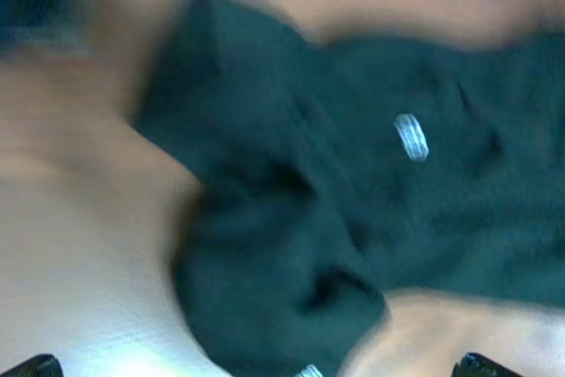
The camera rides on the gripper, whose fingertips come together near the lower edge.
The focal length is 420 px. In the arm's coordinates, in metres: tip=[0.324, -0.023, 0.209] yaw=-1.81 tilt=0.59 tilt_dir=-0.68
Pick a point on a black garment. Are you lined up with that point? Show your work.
Black garment: at (518, 218)
Spot straight below the gripper: (178, 295)
Offset right in the picture: about 0.315 m
Offset up in the picture: about 0.067 m
Picture right, in the arm's axes = (cos(yaw), sin(yaw)) = (cos(-1.81), sin(-1.81)) = (-0.237, -0.972)
Picture up, in the arm's axes = (-sin(yaw), cos(yaw)) = (0.972, -0.237)
Move = offset right * picture right + offset up * picture up = 0.315 * (-0.237, -0.972) + 0.067 * (0.972, -0.237) = (-0.010, -0.322) m
Target = tip + move = (0.324, -0.023) + (-0.010, -0.322) = (0.314, -0.345) m
Distance to move = sqrt((-0.010)^2 + (-0.322)^2) = 0.322 m
Lined up (within 0.02 m)? 0.322 >= 0.02, so no
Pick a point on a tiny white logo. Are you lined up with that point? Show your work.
Tiny white logo: at (407, 125)
Spot straight below the gripper: (178, 295)
Offset right in the picture: about 0.188 m
Offset up in the picture: about 0.141 m
Picture right, in the arm's axes = (cos(yaw), sin(yaw)) = (cos(-1.81), sin(-1.81)) = (-0.237, -0.972)
Picture up, in the arm's axes = (-sin(yaw), cos(yaw)) = (0.972, -0.237)
Move = offset right * picture right + offset up * picture up = 0.188 * (-0.237, -0.972) + 0.141 * (0.972, -0.237) = (0.092, -0.216) m
Target = tip + move = (0.324, -0.023) + (0.092, -0.216) = (0.416, -0.239) m
Distance to move = sqrt(0.092^2 + (-0.216)^2) = 0.235 m
Lined up (within 0.02 m)? 0.235 >= 0.02, so no
